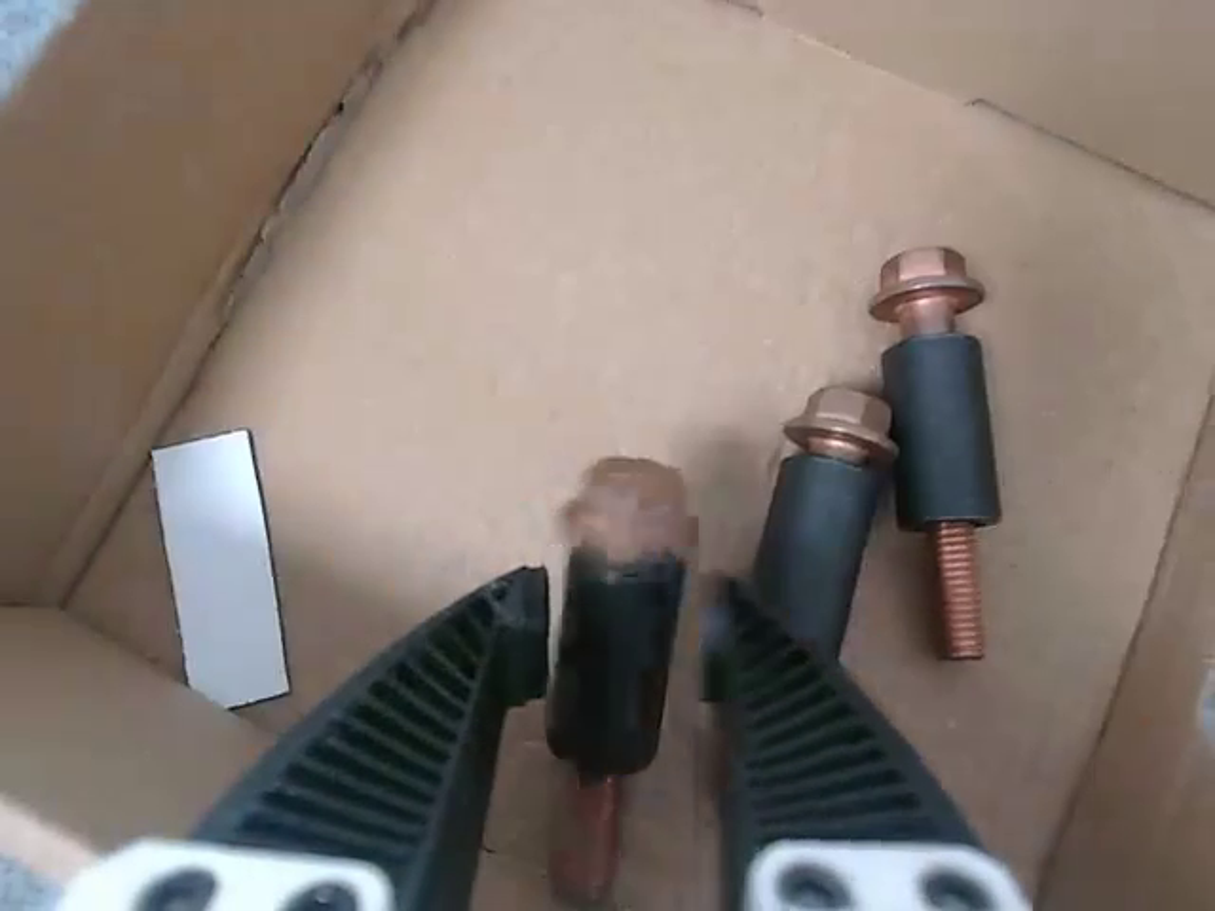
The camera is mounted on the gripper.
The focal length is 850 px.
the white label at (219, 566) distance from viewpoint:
0.16 m.
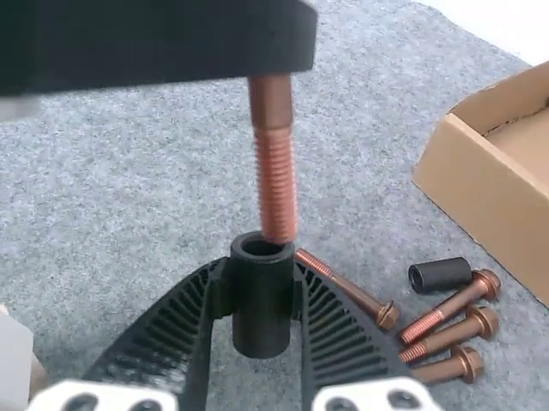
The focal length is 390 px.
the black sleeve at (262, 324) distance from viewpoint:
0.12 m.
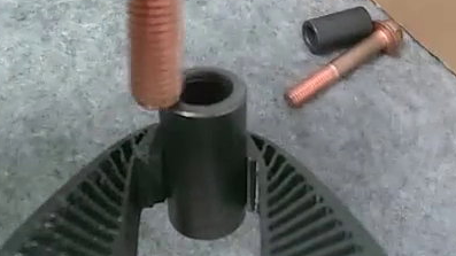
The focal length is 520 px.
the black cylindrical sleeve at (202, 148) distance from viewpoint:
0.11 m.
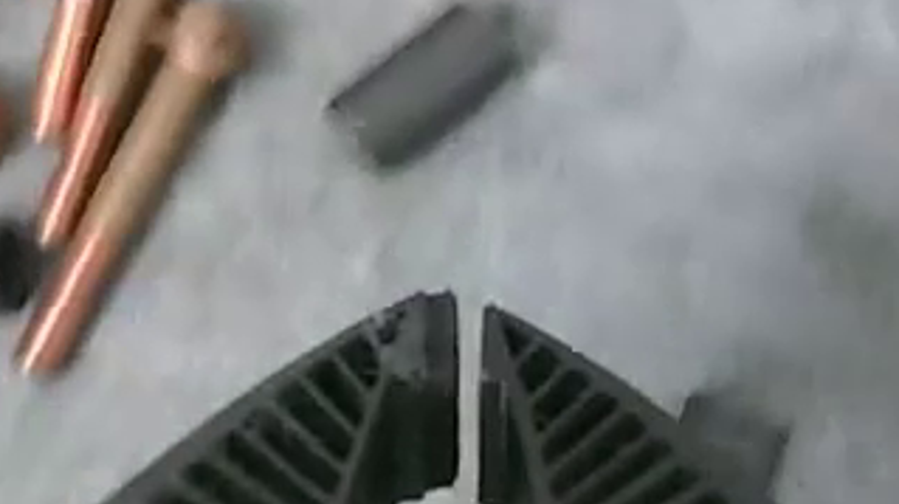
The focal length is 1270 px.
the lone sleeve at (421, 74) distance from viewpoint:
0.23 m.
